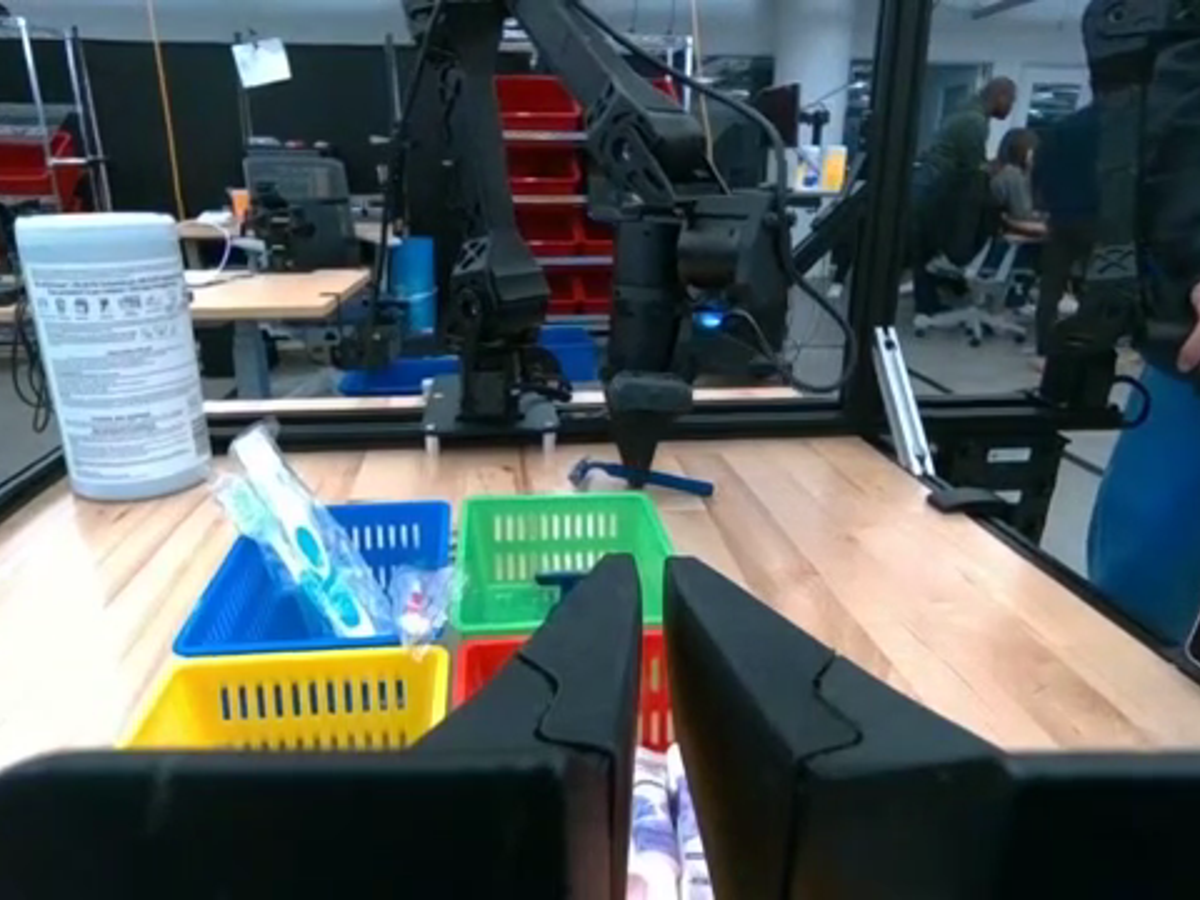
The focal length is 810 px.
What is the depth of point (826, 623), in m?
0.466
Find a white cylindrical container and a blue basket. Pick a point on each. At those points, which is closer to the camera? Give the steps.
White cylindrical container: pixel (103, 261), depth ≈ 57.3 cm
Blue basket: pixel (248, 621), depth ≈ 38.8 cm
Depths: 38.8 < 57.3
Closer to the camera: blue basket
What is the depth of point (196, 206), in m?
3.900
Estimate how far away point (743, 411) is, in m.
0.809
